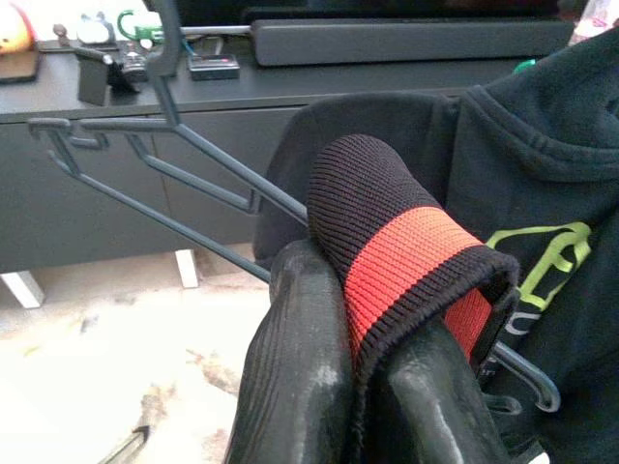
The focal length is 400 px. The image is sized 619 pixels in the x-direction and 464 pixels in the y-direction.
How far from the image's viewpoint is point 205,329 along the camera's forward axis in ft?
3.290

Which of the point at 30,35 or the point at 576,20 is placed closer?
the point at 30,35

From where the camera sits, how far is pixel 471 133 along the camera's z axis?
0.762 ft

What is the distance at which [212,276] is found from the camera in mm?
1142

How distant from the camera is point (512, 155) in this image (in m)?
0.221

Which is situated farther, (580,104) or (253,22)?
(253,22)

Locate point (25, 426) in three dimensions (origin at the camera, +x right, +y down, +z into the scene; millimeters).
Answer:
(-588, 395, 808)

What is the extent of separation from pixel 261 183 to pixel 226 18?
836mm

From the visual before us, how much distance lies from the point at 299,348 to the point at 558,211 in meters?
0.222

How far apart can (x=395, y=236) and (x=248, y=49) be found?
935 mm

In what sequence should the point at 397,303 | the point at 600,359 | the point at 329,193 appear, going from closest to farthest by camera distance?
the point at 397,303
the point at 329,193
the point at 600,359

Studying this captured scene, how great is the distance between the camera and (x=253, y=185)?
16.4 centimetres

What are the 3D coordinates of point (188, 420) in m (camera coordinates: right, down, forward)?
(-0.262, 0.394, 0.827)

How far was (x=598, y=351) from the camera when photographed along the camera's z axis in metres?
0.248

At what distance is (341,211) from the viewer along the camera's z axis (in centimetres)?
7.8

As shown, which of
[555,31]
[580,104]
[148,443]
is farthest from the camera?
[555,31]

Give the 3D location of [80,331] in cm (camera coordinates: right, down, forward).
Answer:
(-57.3, 24.1, 97.2)

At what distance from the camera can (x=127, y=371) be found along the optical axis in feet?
2.958

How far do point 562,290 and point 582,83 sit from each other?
13.0cm

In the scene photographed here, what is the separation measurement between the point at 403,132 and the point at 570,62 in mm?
101

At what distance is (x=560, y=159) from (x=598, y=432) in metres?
0.191

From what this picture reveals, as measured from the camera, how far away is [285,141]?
1.045 ft

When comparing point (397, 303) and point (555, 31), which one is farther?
point (555, 31)
